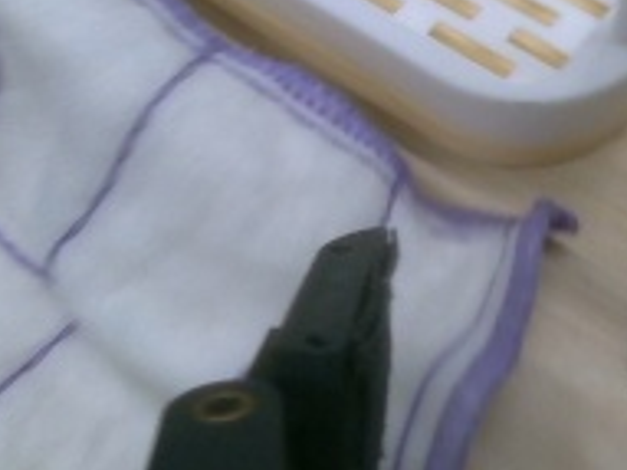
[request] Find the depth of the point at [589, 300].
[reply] 5.6 inches
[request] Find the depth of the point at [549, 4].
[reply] 6.3 inches
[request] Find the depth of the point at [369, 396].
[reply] 3.1 inches
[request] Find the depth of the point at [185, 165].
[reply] 5.8 inches
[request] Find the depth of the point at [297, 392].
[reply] 2.8 inches
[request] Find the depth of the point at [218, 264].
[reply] 5.6 inches
